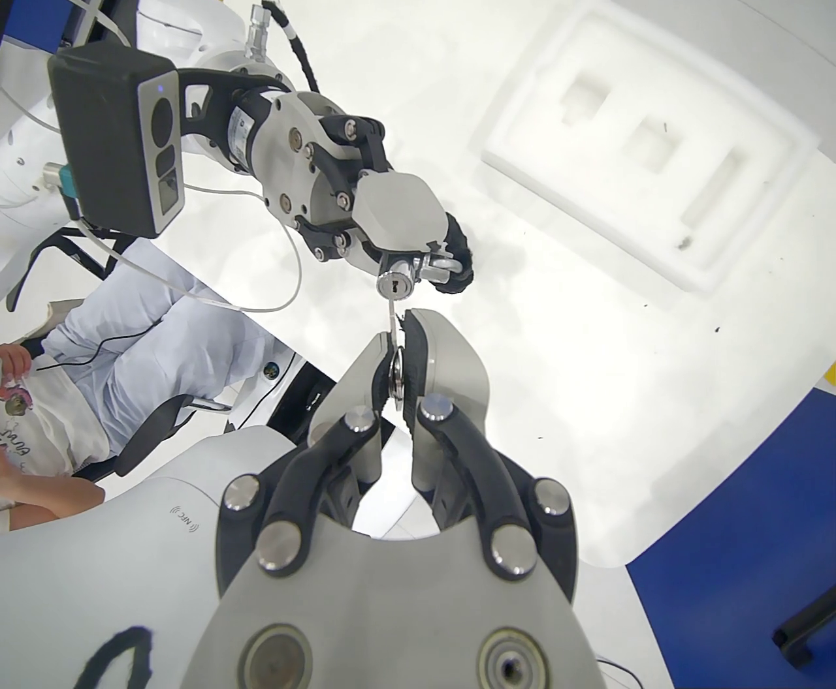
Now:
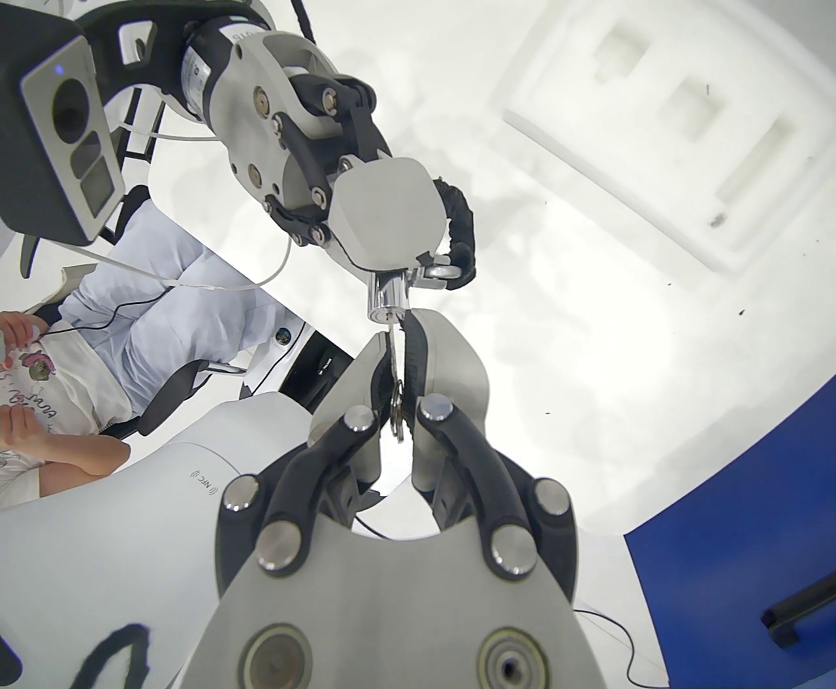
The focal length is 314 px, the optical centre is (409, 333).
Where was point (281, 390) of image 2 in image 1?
[267, 424]
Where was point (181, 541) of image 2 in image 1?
[156, 581]
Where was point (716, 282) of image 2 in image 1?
[689, 302]
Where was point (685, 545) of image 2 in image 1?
[687, 572]
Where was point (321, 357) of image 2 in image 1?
[309, 392]
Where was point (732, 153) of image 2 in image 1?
[692, 183]
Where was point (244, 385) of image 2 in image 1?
[229, 423]
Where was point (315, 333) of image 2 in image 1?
[305, 365]
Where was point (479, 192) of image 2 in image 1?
[462, 224]
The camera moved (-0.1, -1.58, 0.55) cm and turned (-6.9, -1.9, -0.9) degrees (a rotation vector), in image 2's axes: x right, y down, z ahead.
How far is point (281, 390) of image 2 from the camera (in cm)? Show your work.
Match in image 1: (267, 424)
Lens distortion: small
Corrected for the turn = (267, 424) rotated by (6.9, 1.9, 0.9) degrees = (282, 381)
Shift in y = 381 - 390 = -9 px, too small to triangulate
Depth ~ 89.7 cm
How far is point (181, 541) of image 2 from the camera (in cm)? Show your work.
Match in image 1: (156, 581)
Lens distortion: too large to triangulate
Depth ~ 30.7 cm
